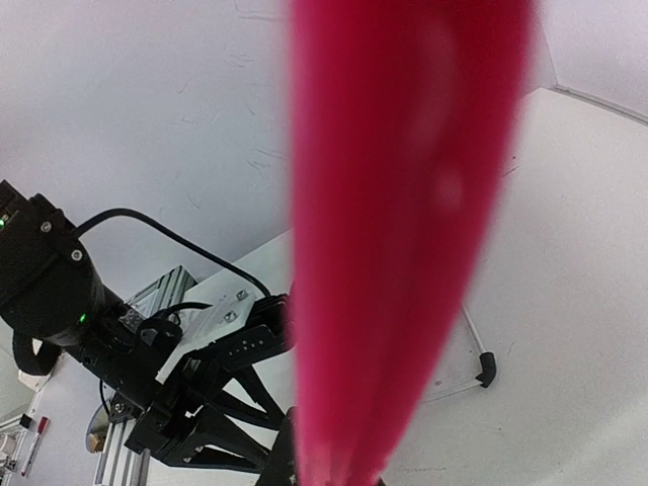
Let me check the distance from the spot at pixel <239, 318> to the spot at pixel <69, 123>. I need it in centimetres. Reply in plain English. Straight line: 48.7 centimeters.
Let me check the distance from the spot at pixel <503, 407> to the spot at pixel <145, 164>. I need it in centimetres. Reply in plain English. Straight line: 54.5 centimeters.
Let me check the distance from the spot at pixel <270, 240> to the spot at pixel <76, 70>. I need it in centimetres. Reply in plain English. Straight line: 41.1 centimeters.
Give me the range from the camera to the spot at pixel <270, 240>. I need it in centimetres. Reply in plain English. 54.1 centimeters, roughly.
